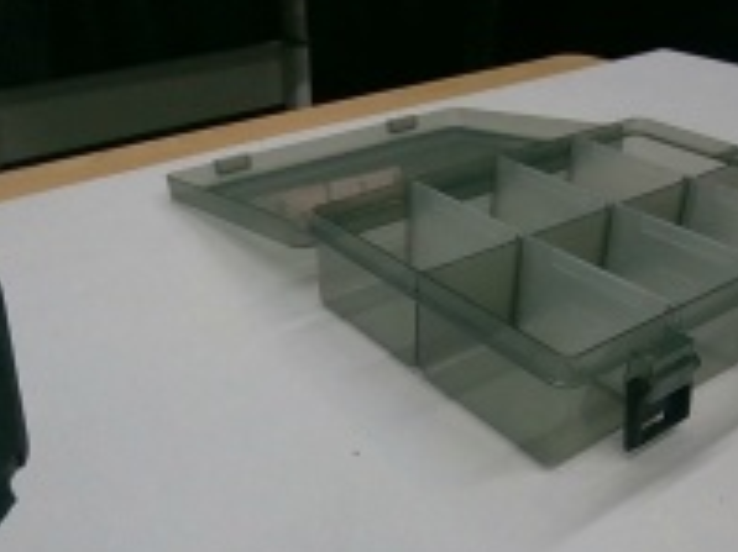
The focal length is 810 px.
camera-to-spot at (699,253) distance: 29 cm
the spot at (335,272) depth estimate: 31 cm
the spot at (346,513) depth estimate: 22 cm
the spot at (483,539) distance from lens: 21 cm
farther from lens, the spot at (302,520) or the spot at (443,409): the spot at (443,409)
the spot at (721,409) depth estimate: 27 cm
